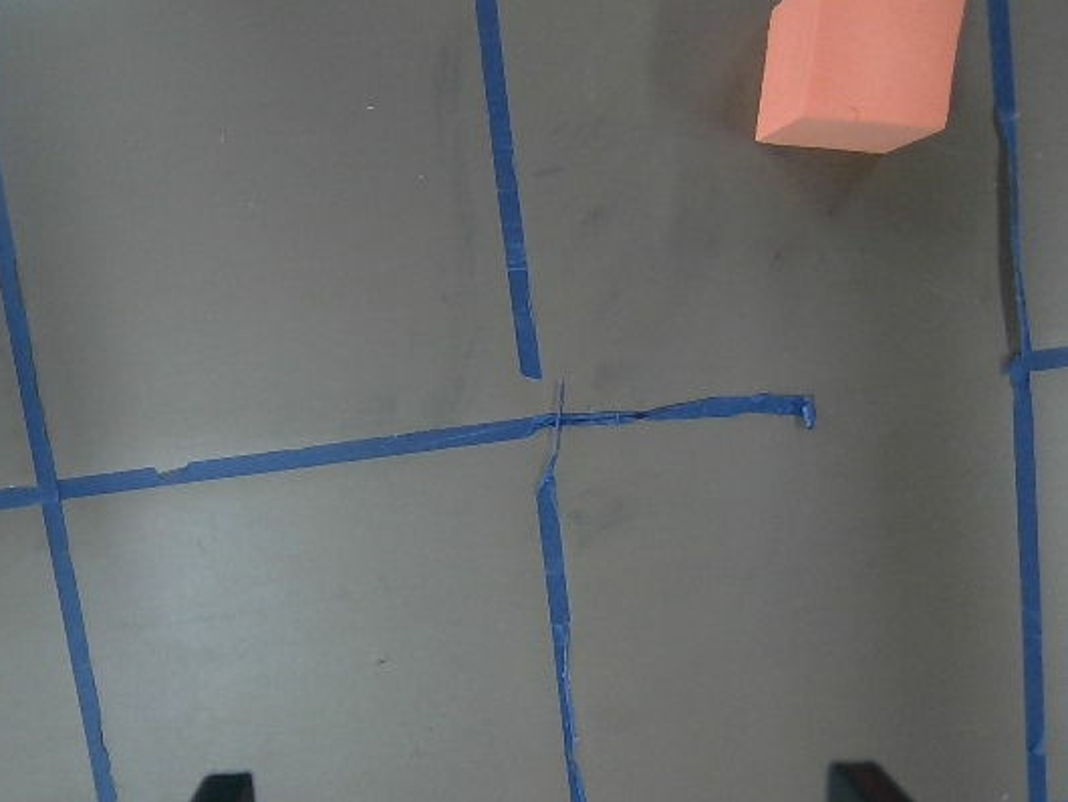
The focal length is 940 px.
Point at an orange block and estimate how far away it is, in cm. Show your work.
Position in the image: (861, 45)
Endpoints: (769, 48), (953, 71)
Size in the image = √((953 − 769)² + (71 − 48)²) = 185 px
True size ≈ 7.9 cm
Depth = focal length × true size / size in the image = 940 × 7.9 / 185 = 40.1 cm
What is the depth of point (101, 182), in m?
0.445
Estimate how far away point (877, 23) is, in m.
0.380
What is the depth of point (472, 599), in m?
0.475
